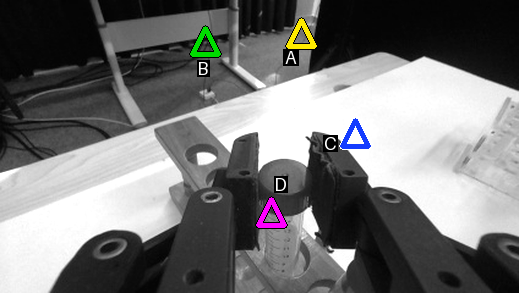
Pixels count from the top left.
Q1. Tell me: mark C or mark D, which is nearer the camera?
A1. mark D

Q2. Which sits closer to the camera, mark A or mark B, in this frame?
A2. mark B

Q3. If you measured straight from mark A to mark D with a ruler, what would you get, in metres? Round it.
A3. roughly 2.7 m

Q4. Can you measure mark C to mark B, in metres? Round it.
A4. roughly 2.1 m

